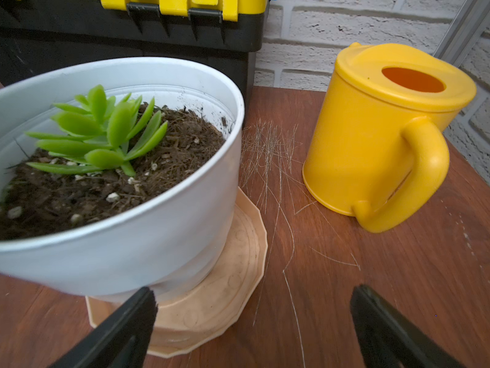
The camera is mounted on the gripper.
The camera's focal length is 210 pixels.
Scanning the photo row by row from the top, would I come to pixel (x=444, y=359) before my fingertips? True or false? False.
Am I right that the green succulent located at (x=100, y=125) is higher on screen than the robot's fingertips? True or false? True.
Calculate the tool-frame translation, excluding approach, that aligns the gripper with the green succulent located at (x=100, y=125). The alignment correction needed for the green succulent located at (x=100, y=125) in the gripper's frame is 9.2 centimeters to the left and 6.0 centimeters up.
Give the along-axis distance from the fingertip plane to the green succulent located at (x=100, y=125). The green succulent located at (x=100, y=125): 6.0 centimeters.
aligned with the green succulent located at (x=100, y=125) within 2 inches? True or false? false
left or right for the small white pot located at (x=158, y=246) Left, no doubt.
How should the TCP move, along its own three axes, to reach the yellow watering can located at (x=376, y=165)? Shift 9.4 centimeters to the right, 2.6 centimeters up and 8.7 centimeters forward.
